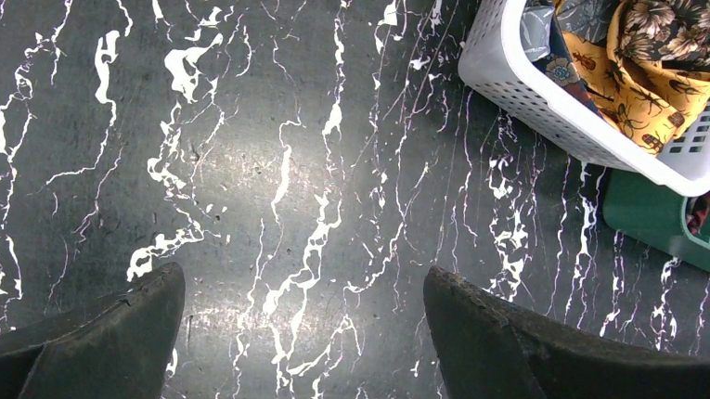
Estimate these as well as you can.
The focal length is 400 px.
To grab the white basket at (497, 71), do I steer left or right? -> Right.
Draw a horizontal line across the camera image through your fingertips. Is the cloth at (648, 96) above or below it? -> Above.
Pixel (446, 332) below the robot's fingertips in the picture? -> Yes.
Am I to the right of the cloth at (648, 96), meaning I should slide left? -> No.
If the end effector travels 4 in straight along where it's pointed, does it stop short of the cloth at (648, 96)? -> Yes.
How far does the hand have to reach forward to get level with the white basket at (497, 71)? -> Approx. 0.208 m.
